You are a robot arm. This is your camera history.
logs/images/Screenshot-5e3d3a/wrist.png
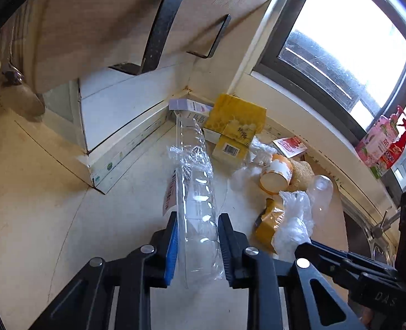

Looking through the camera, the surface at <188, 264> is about 9.8 cm away.
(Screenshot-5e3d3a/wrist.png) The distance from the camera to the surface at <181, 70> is 28.2 cm.
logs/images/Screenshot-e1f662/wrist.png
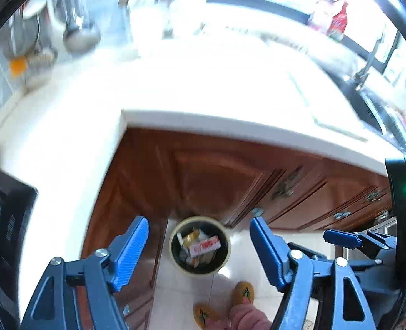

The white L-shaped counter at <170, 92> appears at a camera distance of 25.7 cm.
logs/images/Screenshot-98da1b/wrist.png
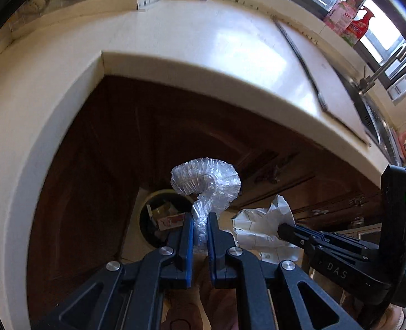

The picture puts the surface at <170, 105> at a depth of 22.7 cm.
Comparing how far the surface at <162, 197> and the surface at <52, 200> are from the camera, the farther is the surface at <162, 197>.
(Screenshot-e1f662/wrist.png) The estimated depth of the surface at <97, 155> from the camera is 18.9 cm.
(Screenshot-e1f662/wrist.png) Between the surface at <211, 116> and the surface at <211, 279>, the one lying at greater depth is the surface at <211, 279>.
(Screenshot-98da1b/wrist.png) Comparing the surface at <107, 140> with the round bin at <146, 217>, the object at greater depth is the round bin at <146, 217>.
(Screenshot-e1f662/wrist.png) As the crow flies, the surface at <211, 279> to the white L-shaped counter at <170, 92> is 83.7 cm.
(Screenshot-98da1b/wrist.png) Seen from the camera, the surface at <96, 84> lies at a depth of 16.3 cm.
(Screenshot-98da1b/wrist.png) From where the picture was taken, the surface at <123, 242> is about 68.9 cm away.
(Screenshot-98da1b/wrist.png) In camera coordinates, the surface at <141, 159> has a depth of 45.8 cm.
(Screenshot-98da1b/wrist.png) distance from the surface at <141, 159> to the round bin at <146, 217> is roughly 28.7 cm
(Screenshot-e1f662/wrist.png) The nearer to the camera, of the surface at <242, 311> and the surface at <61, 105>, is the surface at <61, 105>.
